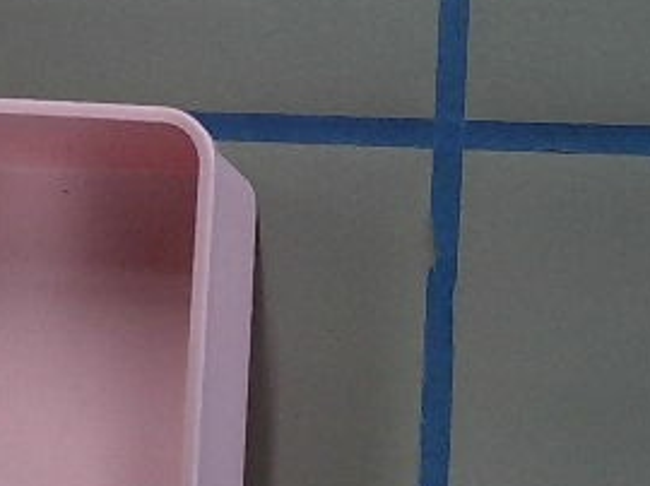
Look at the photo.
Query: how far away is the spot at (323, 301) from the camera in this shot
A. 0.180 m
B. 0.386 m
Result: B
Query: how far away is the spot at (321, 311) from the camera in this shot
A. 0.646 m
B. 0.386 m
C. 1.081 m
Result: B
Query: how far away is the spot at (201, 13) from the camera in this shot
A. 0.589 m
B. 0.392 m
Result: B
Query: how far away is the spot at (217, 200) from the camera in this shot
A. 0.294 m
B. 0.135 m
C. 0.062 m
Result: A
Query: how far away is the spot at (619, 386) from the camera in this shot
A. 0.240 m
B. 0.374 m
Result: B
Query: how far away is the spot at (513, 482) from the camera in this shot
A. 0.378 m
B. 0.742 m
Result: A
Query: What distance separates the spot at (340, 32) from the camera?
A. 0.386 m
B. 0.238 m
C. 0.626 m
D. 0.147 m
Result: A
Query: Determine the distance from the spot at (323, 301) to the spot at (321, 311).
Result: 0.003 m
